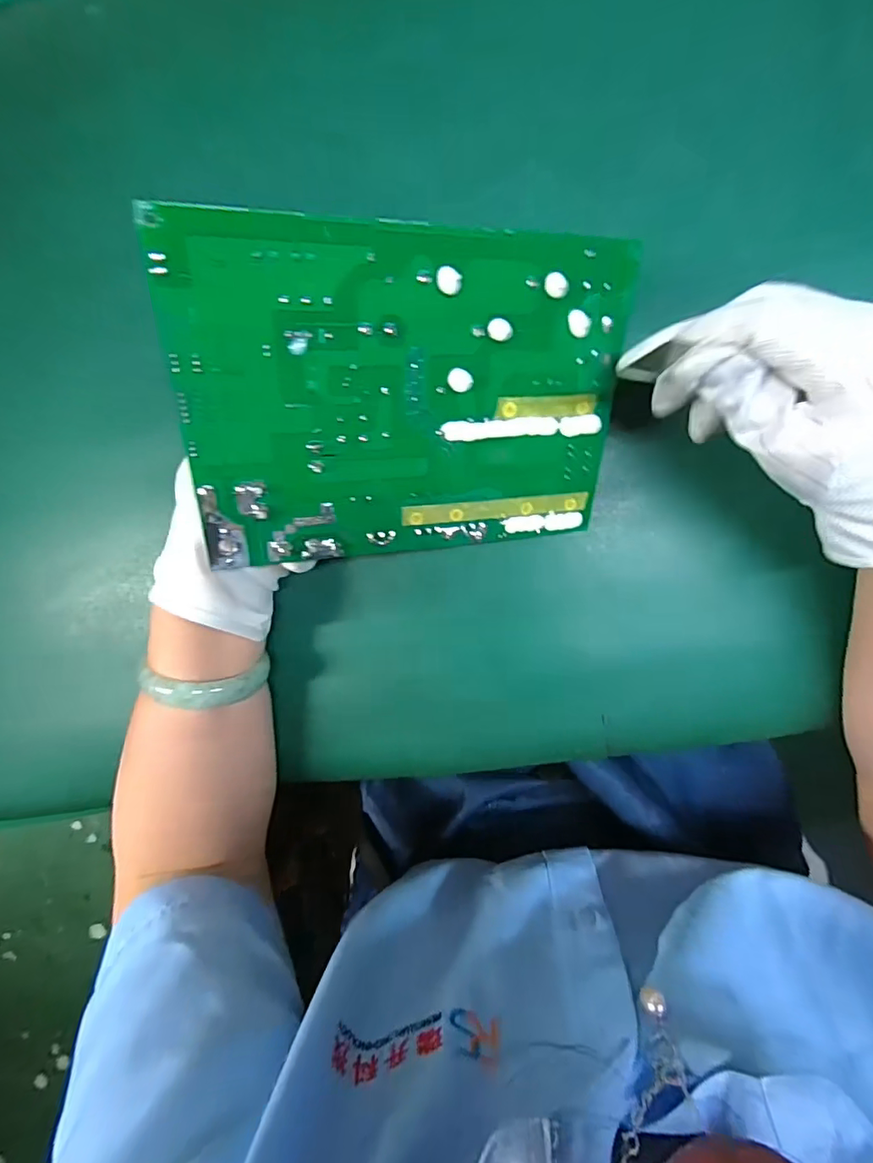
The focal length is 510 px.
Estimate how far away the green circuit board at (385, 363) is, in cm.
22.9
